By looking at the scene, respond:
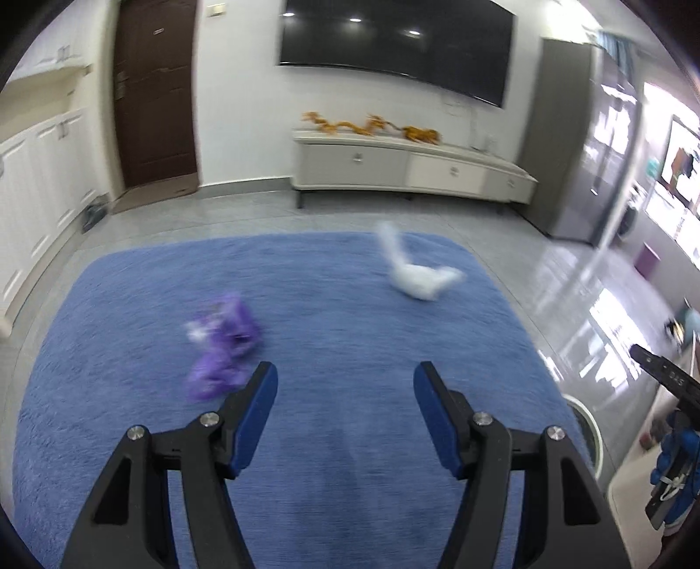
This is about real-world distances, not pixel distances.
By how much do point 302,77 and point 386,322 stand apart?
1582 mm

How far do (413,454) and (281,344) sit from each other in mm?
136

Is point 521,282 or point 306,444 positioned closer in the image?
point 306,444

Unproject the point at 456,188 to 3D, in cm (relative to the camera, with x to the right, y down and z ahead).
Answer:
(73.7, -71.1, 157.9)

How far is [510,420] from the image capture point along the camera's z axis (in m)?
0.18

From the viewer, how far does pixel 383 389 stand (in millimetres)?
198

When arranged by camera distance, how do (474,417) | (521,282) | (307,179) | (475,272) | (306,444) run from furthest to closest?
(307,179), (521,282), (475,272), (306,444), (474,417)

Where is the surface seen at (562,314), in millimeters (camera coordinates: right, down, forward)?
(1082, 96, 1019)

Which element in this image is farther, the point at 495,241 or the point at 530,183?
the point at 530,183

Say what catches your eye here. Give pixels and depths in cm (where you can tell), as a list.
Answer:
- crumpled white plastic bag [416, 272]: 26.1 cm
- crumpled purple plastic bag [223, 350]
- shaggy blue rug [328, 307]: 25.5 cm

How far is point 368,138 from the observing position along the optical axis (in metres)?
1.30

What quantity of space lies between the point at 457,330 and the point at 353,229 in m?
1.15

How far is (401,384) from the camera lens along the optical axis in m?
0.20

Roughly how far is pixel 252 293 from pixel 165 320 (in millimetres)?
96

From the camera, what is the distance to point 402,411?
7.29 inches

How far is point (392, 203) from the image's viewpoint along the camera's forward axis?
1.61 m

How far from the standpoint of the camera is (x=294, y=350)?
216 mm

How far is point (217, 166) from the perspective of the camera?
1.43 meters
